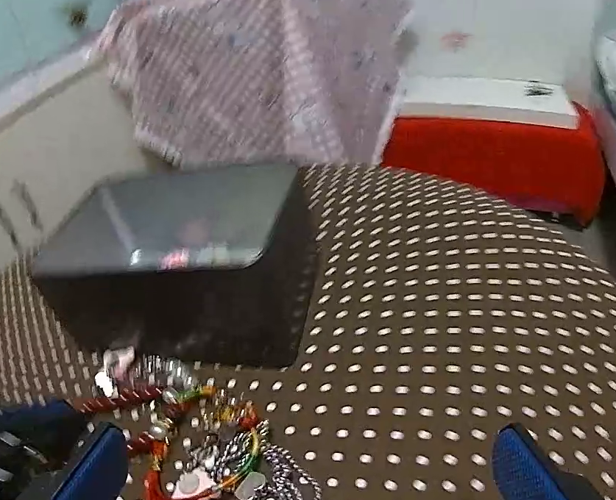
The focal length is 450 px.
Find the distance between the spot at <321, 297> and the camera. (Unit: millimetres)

I'd say 254 millimetres.

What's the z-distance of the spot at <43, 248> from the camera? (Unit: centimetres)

Maybe 23.2 centimetres.

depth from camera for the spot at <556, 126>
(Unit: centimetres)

It's roughly 115.1 centimetres from the lens.

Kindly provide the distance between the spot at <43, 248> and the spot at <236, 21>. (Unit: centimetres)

I get 80.5 centimetres.

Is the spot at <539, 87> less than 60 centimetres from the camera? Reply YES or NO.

NO

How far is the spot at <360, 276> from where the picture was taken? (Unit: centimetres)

Depth: 26.2 centimetres.

